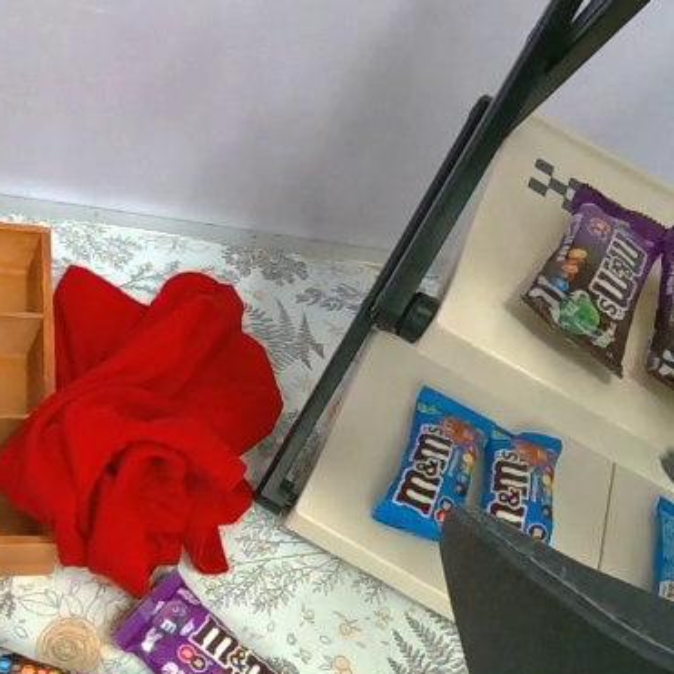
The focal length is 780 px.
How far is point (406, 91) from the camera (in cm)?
62.7
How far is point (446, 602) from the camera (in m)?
0.541
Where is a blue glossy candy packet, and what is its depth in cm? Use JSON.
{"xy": [433, 480], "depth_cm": 56.1}
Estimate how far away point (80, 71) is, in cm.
59.2
